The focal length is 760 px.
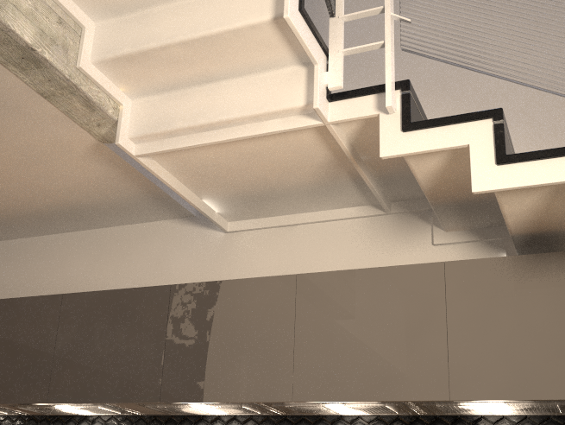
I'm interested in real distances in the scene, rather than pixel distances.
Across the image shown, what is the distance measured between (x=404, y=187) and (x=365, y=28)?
1029 mm

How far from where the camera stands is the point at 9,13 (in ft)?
8.11

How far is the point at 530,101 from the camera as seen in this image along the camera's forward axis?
3.48m

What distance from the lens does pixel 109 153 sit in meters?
3.30

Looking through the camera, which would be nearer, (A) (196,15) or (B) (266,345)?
(A) (196,15)

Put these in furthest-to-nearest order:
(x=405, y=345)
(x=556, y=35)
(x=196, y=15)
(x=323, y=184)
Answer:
1. (x=323, y=184)
2. (x=405, y=345)
3. (x=196, y=15)
4. (x=556, y=35)

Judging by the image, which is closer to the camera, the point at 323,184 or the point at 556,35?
the point at 556,35

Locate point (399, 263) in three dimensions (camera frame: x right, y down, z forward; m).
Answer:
(0.52, 0.23, 3.42)

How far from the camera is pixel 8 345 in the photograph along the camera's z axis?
3624 millimetres

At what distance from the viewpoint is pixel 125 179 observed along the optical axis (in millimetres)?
3540

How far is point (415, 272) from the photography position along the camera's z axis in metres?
2.99

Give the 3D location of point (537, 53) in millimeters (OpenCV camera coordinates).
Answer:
(802, -498, 2493)

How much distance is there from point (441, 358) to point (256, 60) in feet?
4.19

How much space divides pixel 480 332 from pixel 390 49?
106 cm

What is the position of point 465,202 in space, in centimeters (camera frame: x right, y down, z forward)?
(72, -4, 307)

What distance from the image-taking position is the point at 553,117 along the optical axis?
3410 mm

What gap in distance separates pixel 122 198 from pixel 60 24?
3.89 feet

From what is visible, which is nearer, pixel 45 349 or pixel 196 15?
pixel 196 15

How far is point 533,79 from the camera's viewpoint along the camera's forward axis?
2.46m

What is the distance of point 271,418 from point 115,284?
116 centimetres

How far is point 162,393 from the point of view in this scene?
321cm

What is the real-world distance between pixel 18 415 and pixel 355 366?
6.40 feet

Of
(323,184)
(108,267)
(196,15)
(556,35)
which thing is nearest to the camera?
(556,35)
